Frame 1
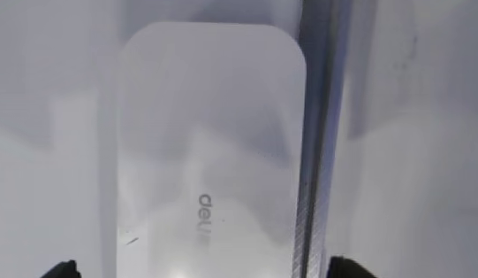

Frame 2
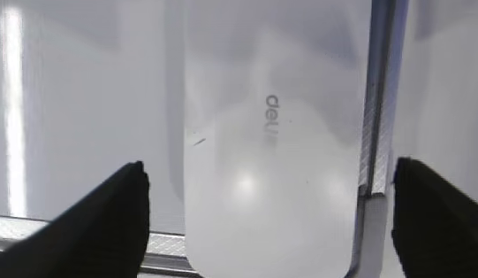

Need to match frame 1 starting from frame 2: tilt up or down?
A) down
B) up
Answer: B)
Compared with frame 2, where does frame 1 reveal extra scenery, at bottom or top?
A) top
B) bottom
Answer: A)
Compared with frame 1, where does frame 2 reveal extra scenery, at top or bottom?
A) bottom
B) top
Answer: A)
